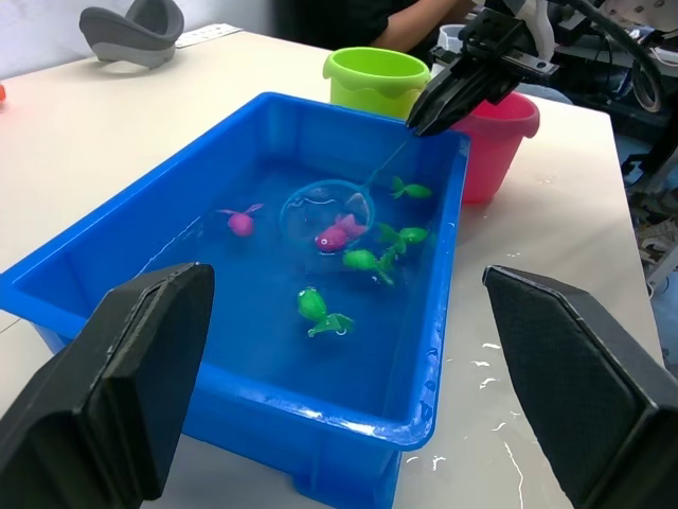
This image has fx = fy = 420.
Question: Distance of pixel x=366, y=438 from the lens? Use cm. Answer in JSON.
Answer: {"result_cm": 14.0}

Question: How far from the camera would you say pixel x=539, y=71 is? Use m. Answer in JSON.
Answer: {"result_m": 0.275}

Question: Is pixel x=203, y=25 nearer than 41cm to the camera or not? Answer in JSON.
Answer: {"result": false}

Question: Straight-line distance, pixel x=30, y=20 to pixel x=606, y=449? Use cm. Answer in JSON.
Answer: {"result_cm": 78.2}

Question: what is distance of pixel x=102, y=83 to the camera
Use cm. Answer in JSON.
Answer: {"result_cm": 57.4}

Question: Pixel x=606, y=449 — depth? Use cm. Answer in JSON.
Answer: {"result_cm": 6.1}

